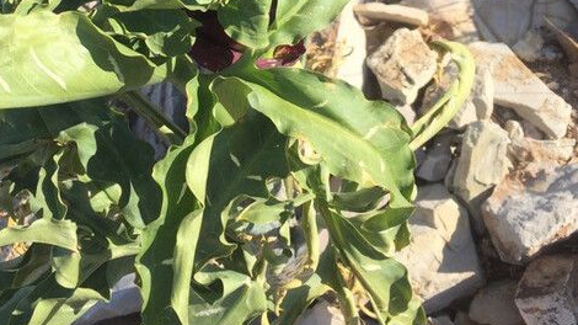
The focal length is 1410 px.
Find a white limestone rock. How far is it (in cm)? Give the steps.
Location: (440, 250)
Opposite edges: (434, 184), (447, 305)
Size in pixels = √((447 − 434)² + (305 − 184)²) = 122 px
Physical size ≈ 10.3 cm
Distance from the camera = focal length × physical size ÷ size in pixels = 1410 × 10.3 ÷ 122 = 119.0 cm
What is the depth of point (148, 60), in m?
0.776
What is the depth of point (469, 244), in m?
1.194
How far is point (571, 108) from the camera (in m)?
1.260
